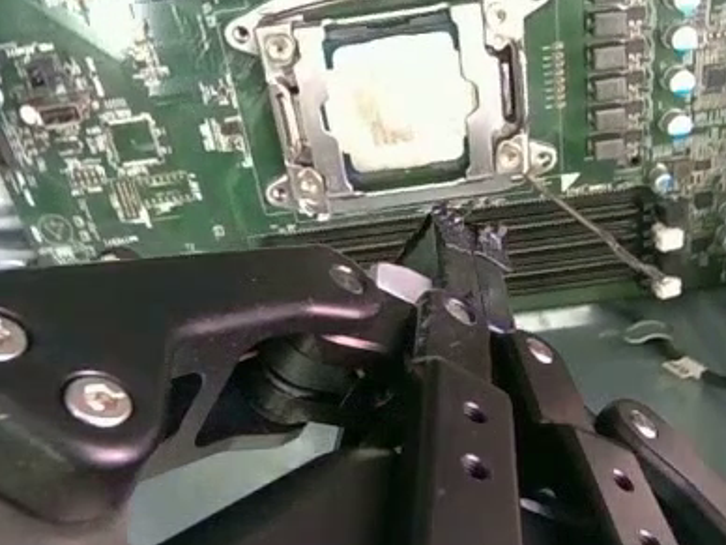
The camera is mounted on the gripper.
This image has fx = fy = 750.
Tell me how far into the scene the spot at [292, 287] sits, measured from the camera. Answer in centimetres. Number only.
10.4
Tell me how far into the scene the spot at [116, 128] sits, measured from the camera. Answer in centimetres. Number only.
25.8
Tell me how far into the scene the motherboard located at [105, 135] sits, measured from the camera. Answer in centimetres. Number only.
26.0
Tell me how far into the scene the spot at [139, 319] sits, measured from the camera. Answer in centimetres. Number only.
8.3
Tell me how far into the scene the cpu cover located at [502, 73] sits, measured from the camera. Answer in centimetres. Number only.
23.9
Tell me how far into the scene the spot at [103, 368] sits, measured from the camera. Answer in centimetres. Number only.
7.4
